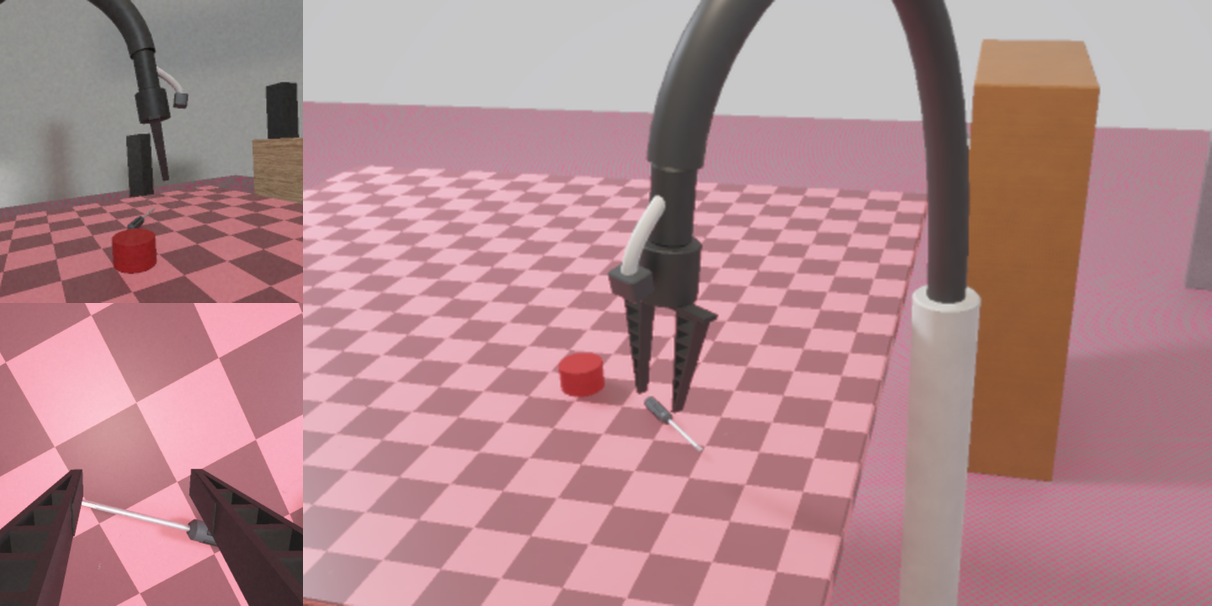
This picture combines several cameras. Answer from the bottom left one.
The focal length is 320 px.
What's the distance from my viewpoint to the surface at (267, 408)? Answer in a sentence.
Its depth is about 8.7 inches.
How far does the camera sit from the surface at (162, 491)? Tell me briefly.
8.5 inches.
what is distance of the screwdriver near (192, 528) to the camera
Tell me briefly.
Maybe 8.4 inches.
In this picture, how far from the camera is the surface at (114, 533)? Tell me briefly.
Roughly 8.5 inches from the viewpoint.
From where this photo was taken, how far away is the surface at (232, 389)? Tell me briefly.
Roughly 8.4 inches.
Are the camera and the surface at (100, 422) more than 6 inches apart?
Yes
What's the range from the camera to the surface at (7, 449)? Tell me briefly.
Approximately 7.7 inches.
